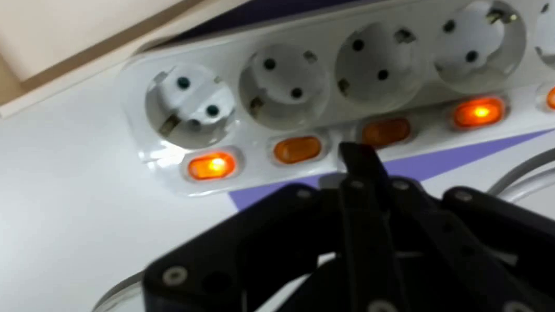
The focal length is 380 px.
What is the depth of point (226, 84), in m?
0.166
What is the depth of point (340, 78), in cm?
17.5
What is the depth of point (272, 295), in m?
0.111
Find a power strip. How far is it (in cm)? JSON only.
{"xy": [503, 36], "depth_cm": 17.3}
